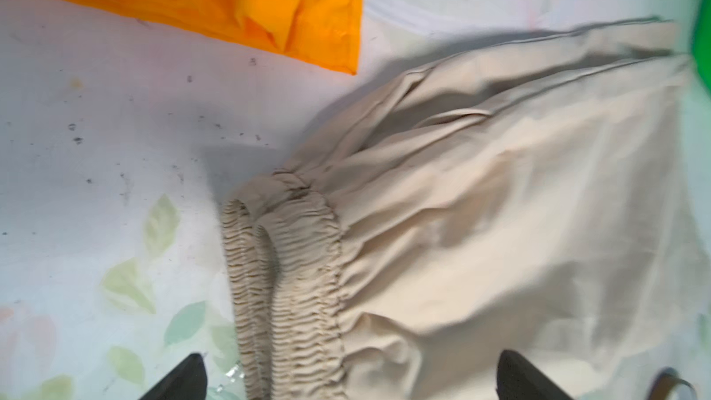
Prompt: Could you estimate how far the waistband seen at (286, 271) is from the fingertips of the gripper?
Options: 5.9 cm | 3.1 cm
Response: 5.9 cm

